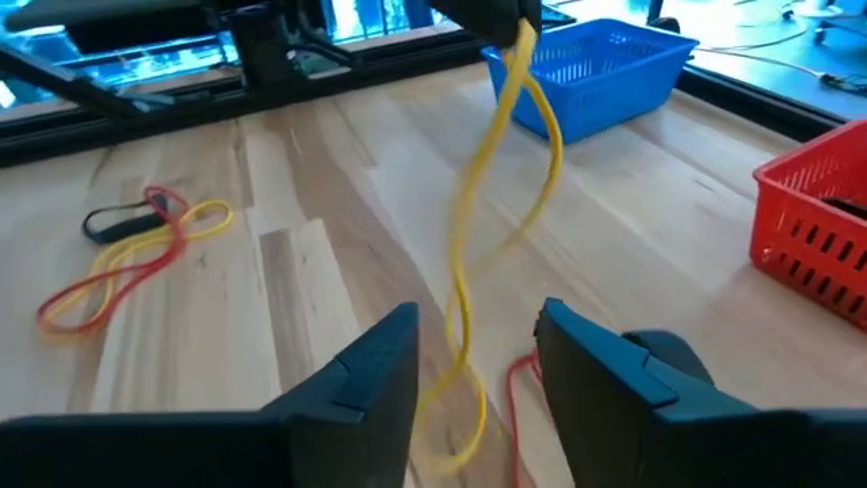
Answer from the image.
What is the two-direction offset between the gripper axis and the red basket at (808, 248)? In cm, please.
16.7 to the right, then 2.1 down
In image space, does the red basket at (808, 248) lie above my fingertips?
yes
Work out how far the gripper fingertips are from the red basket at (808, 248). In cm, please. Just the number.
19.7
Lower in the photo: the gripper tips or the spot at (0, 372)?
the spot at (0, 372)
